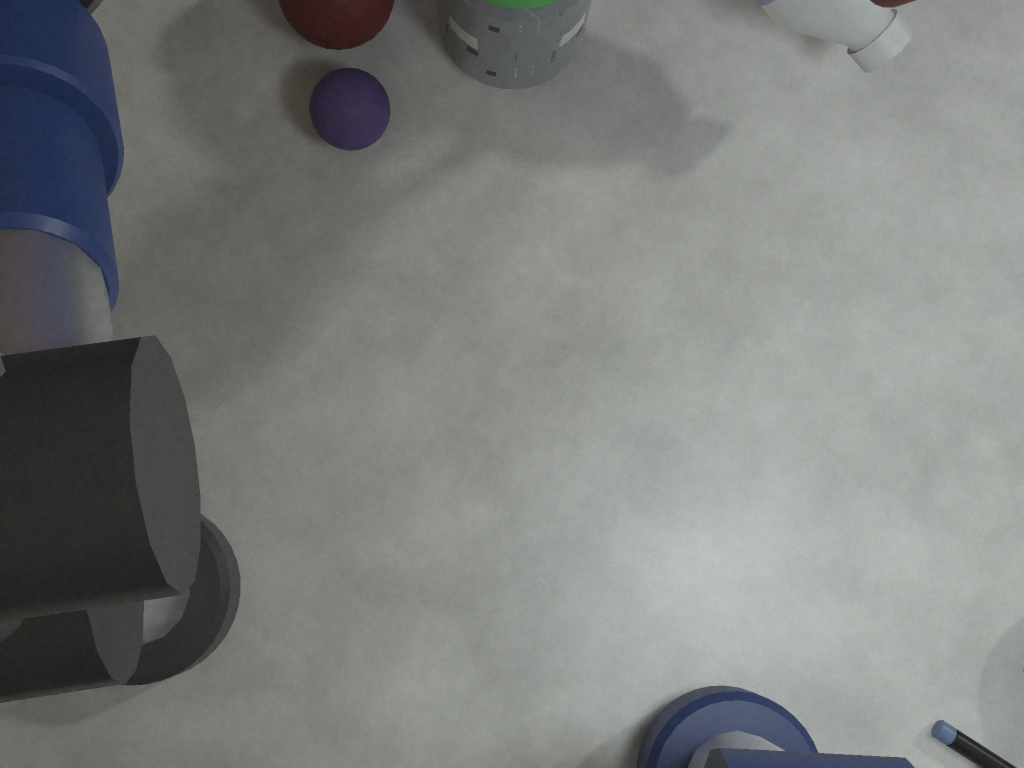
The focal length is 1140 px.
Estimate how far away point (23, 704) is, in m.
0.57
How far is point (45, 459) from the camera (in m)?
0.26
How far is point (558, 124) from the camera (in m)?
0.63
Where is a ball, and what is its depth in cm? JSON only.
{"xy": [349, 109], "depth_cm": 58.3}
